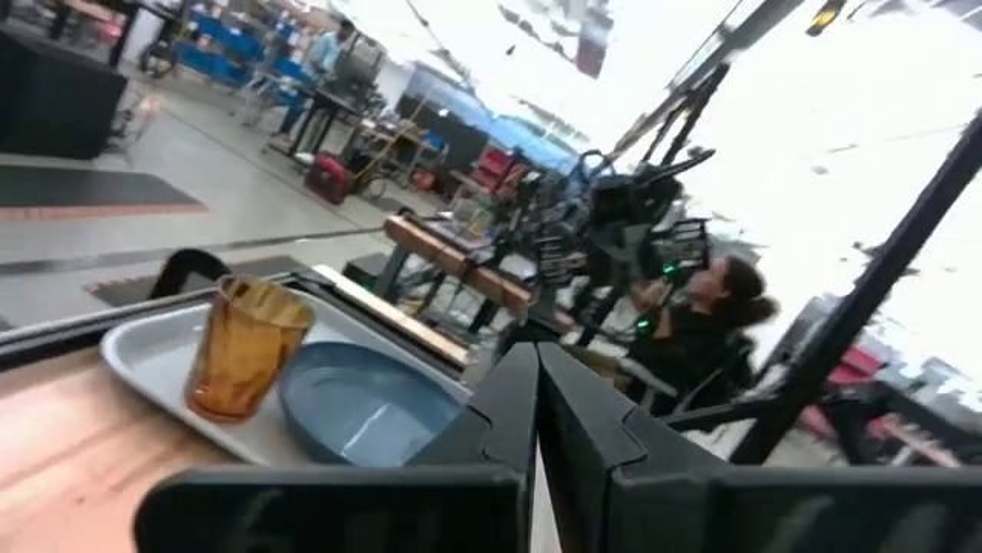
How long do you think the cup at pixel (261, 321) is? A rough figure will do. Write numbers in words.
thirteen centimetres

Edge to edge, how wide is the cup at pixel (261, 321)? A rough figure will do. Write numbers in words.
seven centimetres

